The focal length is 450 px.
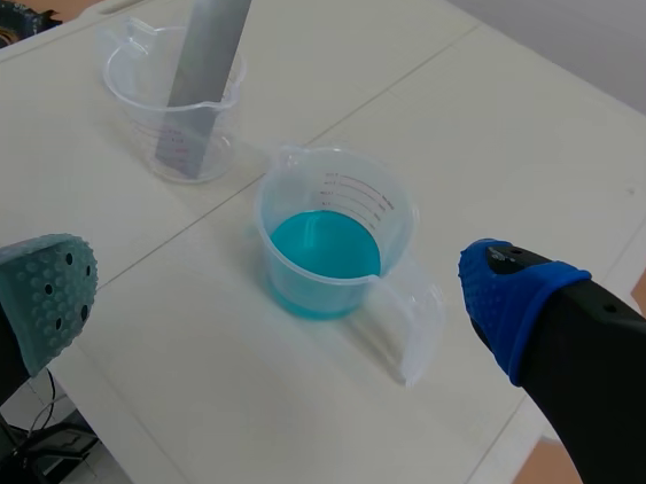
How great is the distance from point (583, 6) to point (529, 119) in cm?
24.4

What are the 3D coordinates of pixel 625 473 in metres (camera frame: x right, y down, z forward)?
(0.047, 0.036, 0.068)

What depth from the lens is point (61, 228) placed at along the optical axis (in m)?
0.326

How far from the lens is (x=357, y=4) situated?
20.18 inches

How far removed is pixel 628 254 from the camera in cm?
37.1

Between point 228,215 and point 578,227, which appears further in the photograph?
point 578,227

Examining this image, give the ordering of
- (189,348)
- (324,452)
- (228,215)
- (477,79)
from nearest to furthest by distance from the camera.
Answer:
(324,452) < (189,348) < (228,215) < (477,79)

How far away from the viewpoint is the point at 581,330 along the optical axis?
7.8cm

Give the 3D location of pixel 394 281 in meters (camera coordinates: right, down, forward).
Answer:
(0.040, 0.022, 0.253)

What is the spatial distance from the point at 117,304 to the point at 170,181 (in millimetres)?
109

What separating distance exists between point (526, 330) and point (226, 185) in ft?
0.999

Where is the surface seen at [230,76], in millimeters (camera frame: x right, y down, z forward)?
(-68, -122, 329)

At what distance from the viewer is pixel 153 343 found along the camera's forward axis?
290mm

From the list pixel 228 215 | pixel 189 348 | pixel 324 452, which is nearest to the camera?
pixel 324 452

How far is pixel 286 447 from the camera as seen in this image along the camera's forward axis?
0.267 meters

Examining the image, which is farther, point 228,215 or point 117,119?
point 117,119

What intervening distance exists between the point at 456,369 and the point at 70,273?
26.4 centimetres

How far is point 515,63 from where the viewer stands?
48.8 cm

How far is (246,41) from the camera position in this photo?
457 millimetres

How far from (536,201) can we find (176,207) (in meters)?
0.302

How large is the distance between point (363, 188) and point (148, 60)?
19.1 centimetres

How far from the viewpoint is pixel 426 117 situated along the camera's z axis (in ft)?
1.408
